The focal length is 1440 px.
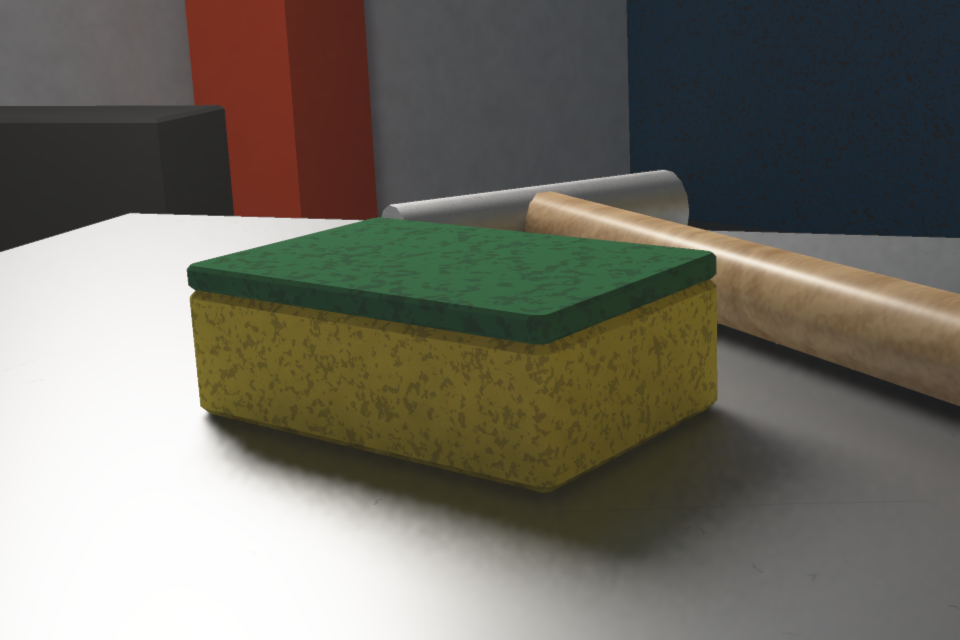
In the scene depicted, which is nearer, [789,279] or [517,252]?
[517,252]

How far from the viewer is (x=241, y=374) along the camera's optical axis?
1.122ft

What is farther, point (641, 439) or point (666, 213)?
point (666, 213)

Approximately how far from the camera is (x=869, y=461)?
0.302 meters

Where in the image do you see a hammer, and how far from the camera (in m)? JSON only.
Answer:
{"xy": [748, 276], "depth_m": 0.384}

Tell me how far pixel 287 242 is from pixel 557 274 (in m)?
0.084

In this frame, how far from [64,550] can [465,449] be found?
3.25 inches

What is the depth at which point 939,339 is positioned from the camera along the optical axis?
12.67 inches

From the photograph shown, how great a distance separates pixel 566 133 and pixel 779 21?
0.662 metres

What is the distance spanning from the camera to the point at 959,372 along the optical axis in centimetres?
31.6

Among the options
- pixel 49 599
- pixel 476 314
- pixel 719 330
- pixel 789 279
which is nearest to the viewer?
pixel 49 599

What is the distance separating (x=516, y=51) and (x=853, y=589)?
3.737 m

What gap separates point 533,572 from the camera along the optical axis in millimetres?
256

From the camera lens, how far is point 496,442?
29.6 centimetres

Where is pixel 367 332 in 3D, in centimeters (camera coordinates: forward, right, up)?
(31.2, -2.4, -0.3)

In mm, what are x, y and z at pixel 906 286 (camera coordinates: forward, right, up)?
(343, 102, 8)

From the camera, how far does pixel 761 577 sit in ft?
0.820

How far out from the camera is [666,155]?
4.207m
